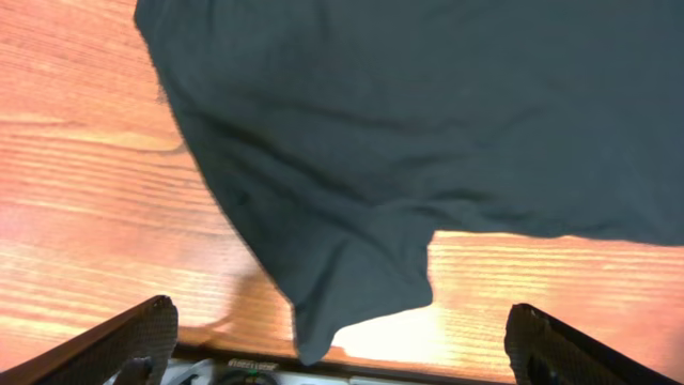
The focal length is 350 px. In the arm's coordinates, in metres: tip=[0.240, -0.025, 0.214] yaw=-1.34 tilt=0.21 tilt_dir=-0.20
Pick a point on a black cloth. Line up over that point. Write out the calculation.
Black cloth: pixel (390, 119)
Going straight down, the gripper lands at: (319, 166)
Error right in the picture ≈ 0.061 m
Error up in the picture ≈ 0.041 m
Picture right, in the arm's axes = (cos(yaw), sin(yaw)) = (cos(-1.34), sin(-1.34)) = (0.229, -0.973)
Picture up, in the arm's axes = (-sin(yaw), cos(yaw)) = (0.973, 0.229)
Move = error right × picture right + error up × picture up = 0.061 × (0.229, -0.973) + 0.041 × (0.973, 0.229) = (0.054, -0.050) m
Target = tip + move = (0.240, -0.025) + (0.054, -0.050) = (0.294, -0.075) m
Distance to move = √(0.054² + (-0.050)²) = 0.074 m
Lined up before the move (within 0.02 m)? 0.074 ≥ 0.02, so no
